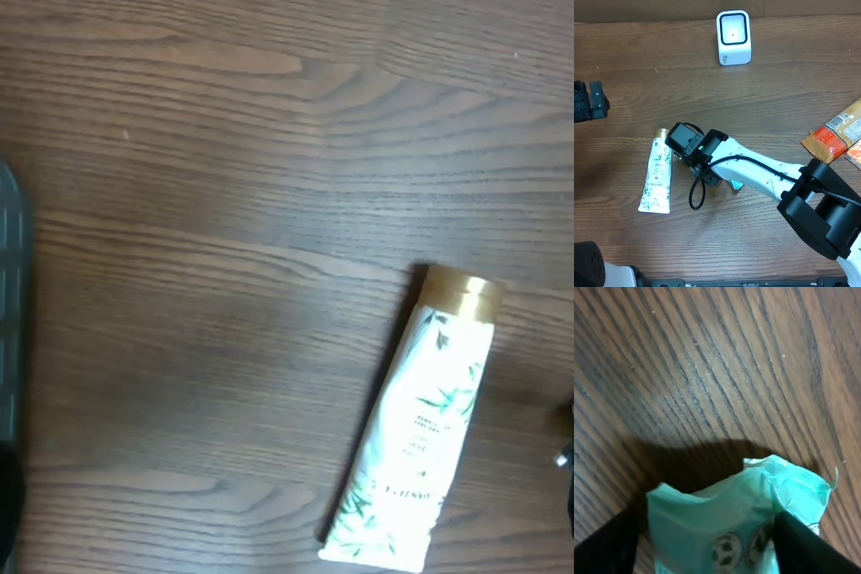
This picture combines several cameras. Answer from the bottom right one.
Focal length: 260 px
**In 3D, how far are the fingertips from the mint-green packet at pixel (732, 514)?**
0.014 meters away.

